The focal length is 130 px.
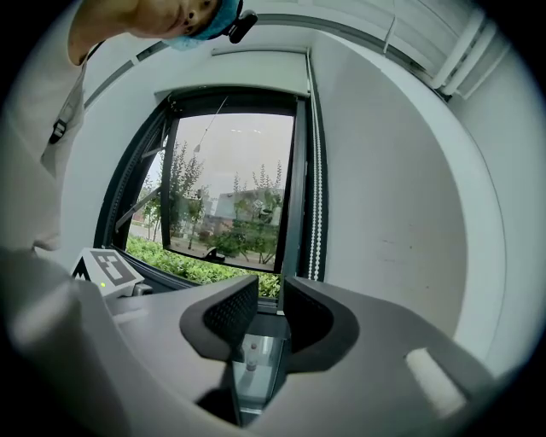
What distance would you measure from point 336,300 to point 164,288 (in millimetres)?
402

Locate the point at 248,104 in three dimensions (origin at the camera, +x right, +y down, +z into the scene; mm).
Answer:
(-109, -490, 458)

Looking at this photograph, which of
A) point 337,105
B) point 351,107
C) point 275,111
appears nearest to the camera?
point 351,107

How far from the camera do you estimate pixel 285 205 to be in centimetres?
54.2

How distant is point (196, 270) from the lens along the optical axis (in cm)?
70.3

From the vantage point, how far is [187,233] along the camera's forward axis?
60.3cm

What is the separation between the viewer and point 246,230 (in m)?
0.58

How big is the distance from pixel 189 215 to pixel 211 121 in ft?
1.57

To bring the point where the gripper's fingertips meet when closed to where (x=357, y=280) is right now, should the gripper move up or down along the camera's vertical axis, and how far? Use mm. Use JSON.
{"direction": "down", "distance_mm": 28}

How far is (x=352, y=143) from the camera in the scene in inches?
6.88

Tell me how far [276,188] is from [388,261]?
48.9 centimetres

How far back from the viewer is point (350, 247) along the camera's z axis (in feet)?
0.54

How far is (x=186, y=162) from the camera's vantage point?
54.3 cm

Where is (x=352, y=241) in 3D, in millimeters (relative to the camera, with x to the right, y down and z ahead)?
(111, 35, 161)

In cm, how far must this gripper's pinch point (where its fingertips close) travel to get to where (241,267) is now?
53.9

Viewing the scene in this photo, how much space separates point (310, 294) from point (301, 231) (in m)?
0.23

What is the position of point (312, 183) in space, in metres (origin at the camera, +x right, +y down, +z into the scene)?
(0.093, -0.078, 0.293)

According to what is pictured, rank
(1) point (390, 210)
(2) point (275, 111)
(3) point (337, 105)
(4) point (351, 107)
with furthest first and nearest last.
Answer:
1. (2) point (275, 111)
2. (3) point (337, 105)
3. (4) point (351, 107)
4. (1) point (390, 210)

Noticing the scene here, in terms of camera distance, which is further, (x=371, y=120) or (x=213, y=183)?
(x=213, y=183)

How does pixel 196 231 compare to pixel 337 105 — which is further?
pixel 196 231

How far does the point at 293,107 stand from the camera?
45.5 centimetres

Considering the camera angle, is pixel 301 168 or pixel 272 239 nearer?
pixel 301 168

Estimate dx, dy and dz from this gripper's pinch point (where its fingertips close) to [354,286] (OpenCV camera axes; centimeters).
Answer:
(11.0, 3.7, 2.9)

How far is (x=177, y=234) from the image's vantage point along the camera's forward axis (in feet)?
1.99

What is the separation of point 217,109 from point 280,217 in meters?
0.60

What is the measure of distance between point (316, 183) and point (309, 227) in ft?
0.34

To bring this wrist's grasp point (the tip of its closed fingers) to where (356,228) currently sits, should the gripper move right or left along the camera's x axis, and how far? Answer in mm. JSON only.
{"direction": "right", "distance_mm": 120}
